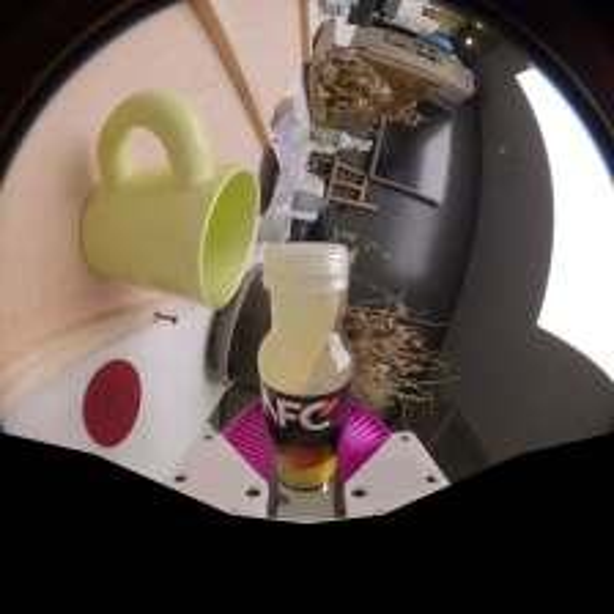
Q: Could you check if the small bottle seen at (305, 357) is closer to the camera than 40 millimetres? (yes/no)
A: No.
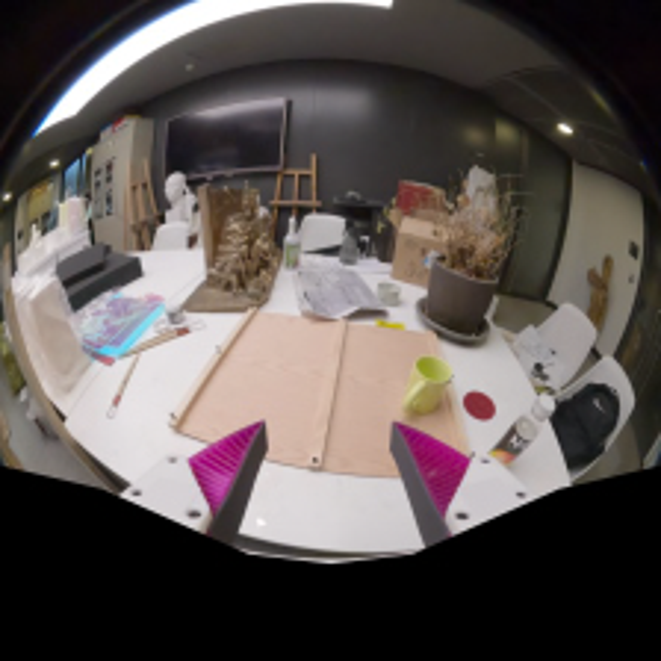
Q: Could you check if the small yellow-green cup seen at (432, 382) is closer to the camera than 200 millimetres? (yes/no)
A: No.
